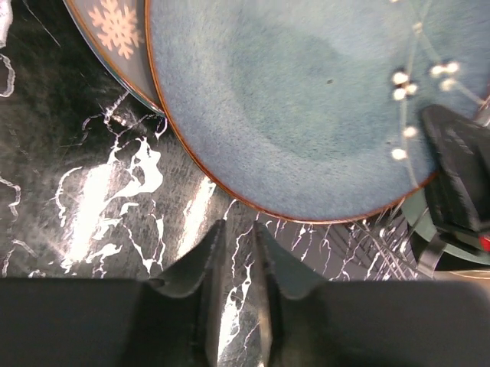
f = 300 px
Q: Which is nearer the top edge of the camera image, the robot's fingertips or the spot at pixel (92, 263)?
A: the robot's fingertips
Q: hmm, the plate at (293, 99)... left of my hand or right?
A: right
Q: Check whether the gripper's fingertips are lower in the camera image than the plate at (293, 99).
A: yes
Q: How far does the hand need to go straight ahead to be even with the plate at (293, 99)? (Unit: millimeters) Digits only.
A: 72
